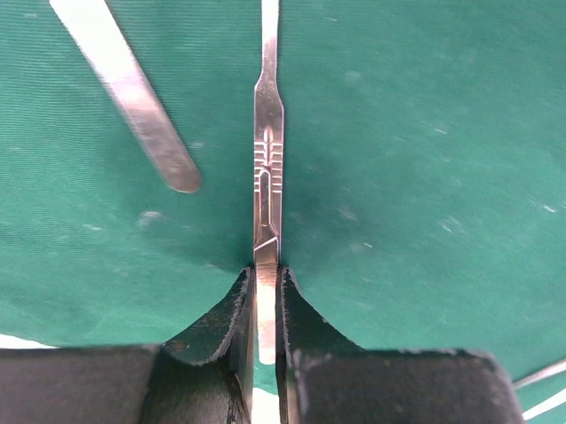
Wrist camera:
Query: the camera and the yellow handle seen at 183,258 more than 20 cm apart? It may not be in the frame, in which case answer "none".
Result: none
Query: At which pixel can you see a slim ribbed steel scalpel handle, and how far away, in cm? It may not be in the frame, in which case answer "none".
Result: 267,168, 11.2 cm
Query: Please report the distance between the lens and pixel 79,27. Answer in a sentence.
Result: The depth is 8.5 cm.
